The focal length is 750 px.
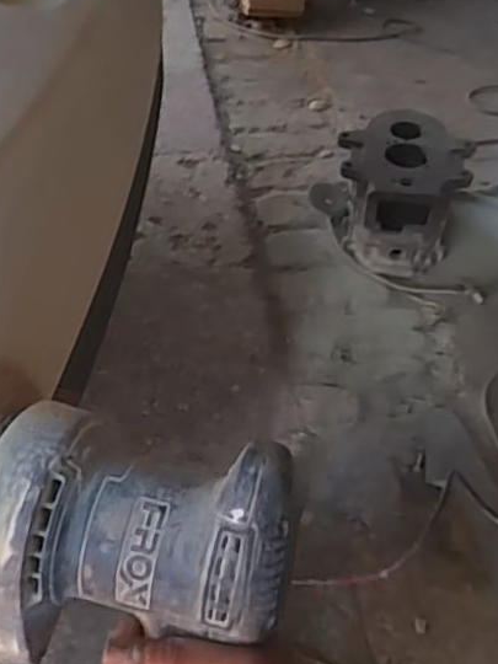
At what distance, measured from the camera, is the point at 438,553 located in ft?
3.222

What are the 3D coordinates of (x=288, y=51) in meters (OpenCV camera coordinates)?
(0.108, -0.770, 2.018)

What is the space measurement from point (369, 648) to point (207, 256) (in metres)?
0.743

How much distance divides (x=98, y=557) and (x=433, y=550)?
70.7 centimetres

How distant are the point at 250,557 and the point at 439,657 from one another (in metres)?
0.651

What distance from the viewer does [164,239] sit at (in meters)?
1.432

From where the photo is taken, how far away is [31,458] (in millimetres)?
366

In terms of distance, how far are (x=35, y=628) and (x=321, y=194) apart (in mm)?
1264

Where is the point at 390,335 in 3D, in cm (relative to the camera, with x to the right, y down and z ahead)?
(24.2, 0.5, 128.8)

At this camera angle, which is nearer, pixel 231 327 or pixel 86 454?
pixel 86 454

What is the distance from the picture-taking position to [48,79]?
1.464 feet

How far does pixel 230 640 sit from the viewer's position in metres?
0.365

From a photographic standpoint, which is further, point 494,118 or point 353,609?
point 494,118

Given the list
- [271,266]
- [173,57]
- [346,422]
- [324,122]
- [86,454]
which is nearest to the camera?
[86,454]

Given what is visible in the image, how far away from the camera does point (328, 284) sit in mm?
1370

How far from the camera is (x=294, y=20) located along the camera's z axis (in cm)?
208.4

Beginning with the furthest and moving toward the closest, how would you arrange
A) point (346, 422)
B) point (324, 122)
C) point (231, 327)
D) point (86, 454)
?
point (324, 122) > point (231, 327) > point (346, 422) > point (86, 454)

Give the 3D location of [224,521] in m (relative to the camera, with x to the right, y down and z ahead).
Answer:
(-0.012, 0.091, 0.363)

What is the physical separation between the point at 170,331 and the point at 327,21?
1.301m

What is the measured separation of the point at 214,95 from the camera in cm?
182.8

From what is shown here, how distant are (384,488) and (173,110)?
108.2 cm

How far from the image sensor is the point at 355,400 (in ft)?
3.872

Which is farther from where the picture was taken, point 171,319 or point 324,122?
point 324,122
